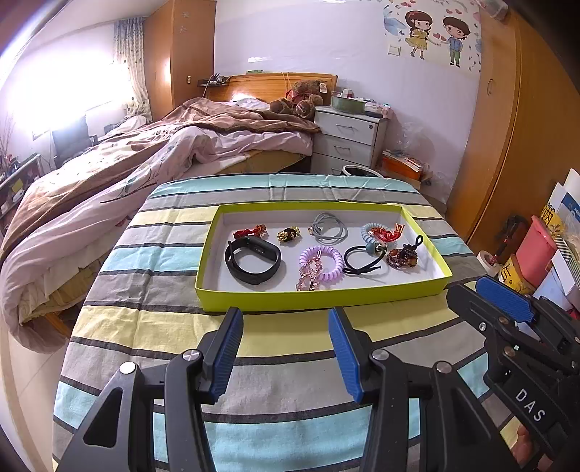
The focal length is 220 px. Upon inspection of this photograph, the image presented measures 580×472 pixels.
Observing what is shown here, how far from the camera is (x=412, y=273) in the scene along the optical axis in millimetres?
251

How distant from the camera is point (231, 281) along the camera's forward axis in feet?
0.763

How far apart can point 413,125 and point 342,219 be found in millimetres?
1488

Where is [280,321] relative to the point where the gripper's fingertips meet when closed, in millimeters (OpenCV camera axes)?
(-7, 28, 72)

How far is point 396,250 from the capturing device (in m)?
0.267

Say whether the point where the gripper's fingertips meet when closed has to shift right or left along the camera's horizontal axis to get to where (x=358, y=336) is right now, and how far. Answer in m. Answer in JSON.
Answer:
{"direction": "right", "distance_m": 0.031}

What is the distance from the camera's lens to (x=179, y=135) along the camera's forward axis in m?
0.650

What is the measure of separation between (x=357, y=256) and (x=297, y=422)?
20.1 centimetres

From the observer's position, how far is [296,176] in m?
0.436

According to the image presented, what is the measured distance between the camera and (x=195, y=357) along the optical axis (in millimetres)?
74

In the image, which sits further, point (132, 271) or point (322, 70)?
point (322, 70)

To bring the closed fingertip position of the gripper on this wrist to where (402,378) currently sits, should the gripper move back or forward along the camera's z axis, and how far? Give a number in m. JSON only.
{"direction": "back", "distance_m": 0.070}

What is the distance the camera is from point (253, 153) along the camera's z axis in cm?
94.5

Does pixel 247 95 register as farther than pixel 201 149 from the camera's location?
Yes

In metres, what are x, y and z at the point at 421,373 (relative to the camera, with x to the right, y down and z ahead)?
(0.051, 0.046, 0.065)

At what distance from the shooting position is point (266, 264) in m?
0.254

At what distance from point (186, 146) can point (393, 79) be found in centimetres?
148.3

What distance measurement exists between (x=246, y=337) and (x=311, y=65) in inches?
78.11

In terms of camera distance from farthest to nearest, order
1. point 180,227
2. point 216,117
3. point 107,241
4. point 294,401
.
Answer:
point 216,117 → point 107,241 → point 180,227 → point 294,401

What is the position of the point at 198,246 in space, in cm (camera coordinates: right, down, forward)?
(-11.6, -1.0, 27.4)

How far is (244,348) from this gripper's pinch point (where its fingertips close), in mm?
79

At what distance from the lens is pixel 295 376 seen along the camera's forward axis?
16.5 centimetres

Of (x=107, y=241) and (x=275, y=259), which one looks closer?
(x=275, y=259)

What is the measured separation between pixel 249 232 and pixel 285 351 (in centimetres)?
14.7

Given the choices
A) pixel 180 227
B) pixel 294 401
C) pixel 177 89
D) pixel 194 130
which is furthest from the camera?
pixel 177 89

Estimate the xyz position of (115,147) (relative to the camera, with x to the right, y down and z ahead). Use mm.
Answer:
(-1093, -675, 974)

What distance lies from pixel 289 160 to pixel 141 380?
1268 mm
